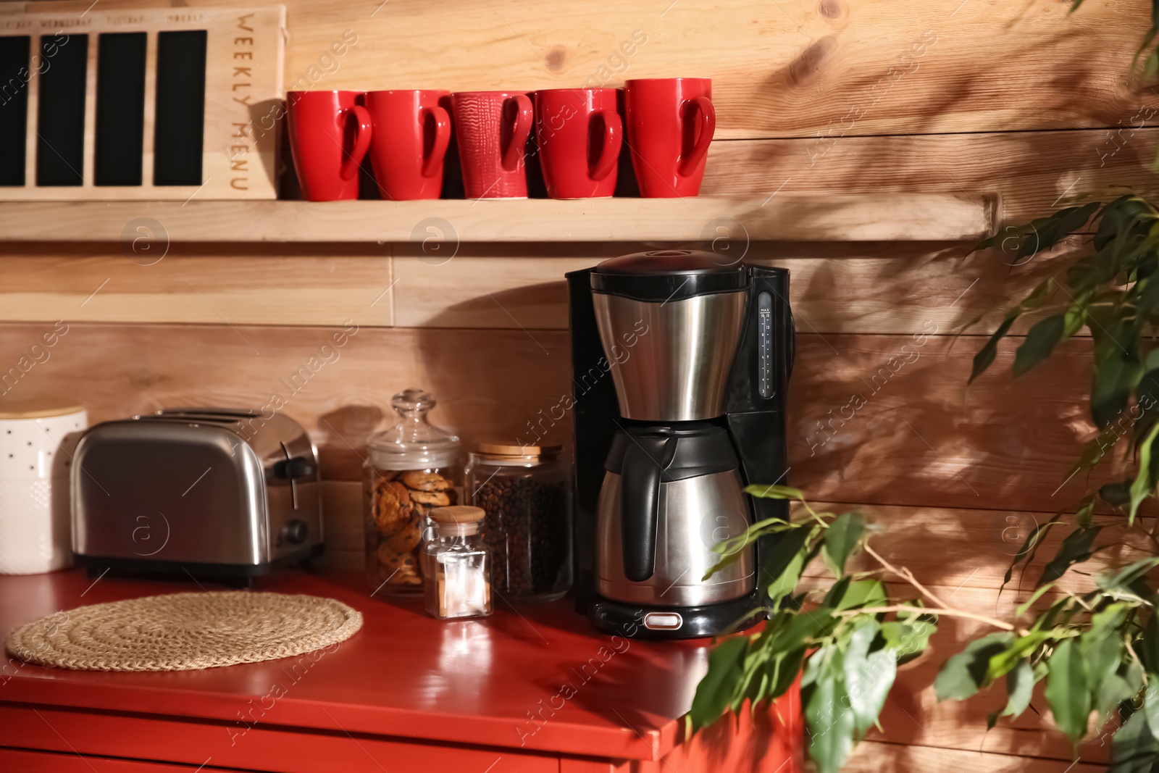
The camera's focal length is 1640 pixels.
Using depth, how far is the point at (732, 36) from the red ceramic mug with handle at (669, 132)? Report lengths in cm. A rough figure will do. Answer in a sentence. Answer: The estimated distance from the red ceramic mug with handle at (669, 132) to the point at (732, 36) is 13 cm.
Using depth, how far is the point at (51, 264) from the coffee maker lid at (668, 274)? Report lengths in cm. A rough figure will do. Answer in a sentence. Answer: The estimated distance from the coffee maker lid at (668, 274) to the point at (51, 264) is 76 cm.
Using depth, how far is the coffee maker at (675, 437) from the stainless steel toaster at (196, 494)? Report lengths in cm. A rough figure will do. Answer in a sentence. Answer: The estimated distance from the stainless steel toaster at (196, 494) to the coffee maker at (675, 437) is 49 cm.
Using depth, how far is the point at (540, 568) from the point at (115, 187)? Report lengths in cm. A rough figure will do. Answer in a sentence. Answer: The estimated distance from the point at (115, 187) to the point at (540, 568) is 60 cm.
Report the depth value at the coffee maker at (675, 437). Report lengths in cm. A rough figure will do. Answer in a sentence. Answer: In this image, the depth of the coffee maker at (675, 437) is roughly 144 cm.
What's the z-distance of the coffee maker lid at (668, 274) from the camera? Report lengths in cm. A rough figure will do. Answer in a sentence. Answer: Along the camera's viewing axis, the coffee maker lid at (668, 274) is 141 cm out.
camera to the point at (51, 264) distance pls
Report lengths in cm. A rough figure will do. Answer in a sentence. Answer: In camera coordinates, the point at (51, 264) has a depth of 179 cm.
